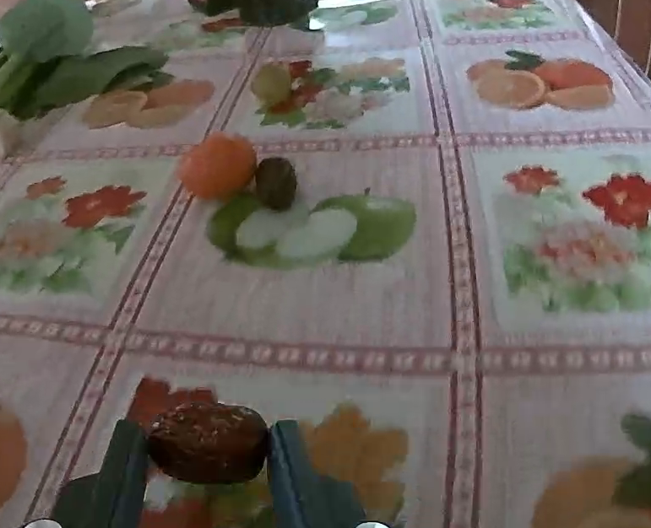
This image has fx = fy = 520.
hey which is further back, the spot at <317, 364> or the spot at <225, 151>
The spot at <225, 151> is more distant.

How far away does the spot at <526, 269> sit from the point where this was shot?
It's about 0.181 metres away.

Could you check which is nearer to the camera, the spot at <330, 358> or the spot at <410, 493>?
The spot at <410, 493>.

